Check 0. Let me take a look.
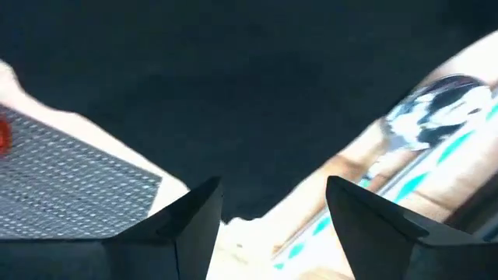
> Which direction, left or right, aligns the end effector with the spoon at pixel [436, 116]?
right
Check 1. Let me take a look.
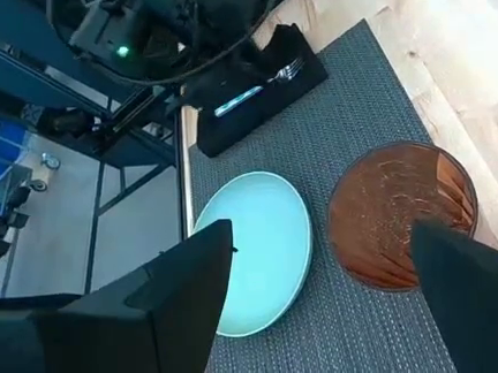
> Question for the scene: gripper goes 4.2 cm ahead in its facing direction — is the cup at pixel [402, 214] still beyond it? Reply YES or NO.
YES
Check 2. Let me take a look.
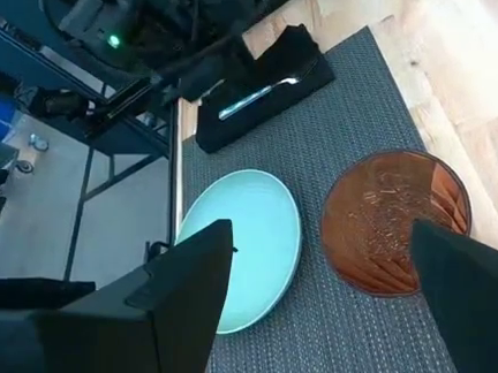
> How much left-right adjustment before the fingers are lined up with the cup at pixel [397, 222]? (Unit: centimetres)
5.3 cm to the right
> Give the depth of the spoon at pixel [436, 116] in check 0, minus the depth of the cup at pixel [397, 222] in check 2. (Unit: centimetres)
-6.3 cm
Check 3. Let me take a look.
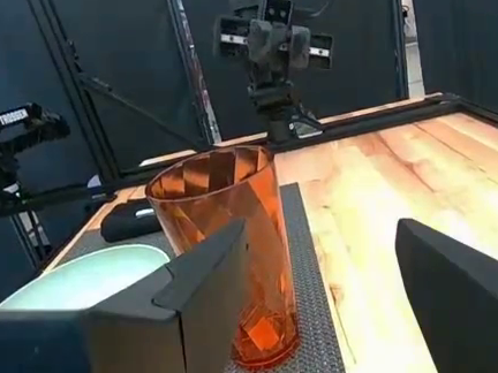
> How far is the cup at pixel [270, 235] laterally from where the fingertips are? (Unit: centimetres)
2.0 cm to the left
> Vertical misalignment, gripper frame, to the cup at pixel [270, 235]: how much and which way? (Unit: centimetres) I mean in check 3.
7.3 cm down
